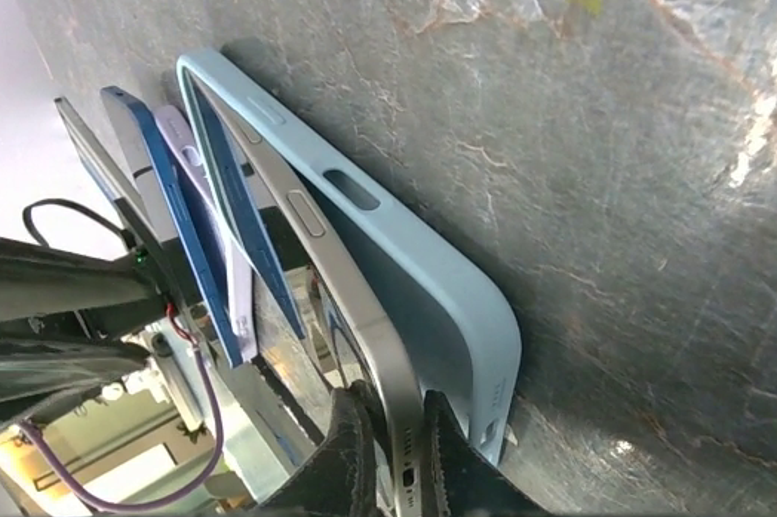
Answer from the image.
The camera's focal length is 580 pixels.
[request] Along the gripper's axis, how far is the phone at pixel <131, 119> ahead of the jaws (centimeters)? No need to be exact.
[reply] 15 centimetres.
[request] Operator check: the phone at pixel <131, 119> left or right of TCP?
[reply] Left.
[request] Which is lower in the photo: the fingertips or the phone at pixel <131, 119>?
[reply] The fingertips.
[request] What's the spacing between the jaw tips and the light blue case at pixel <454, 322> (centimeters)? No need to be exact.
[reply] 5 centimetres.
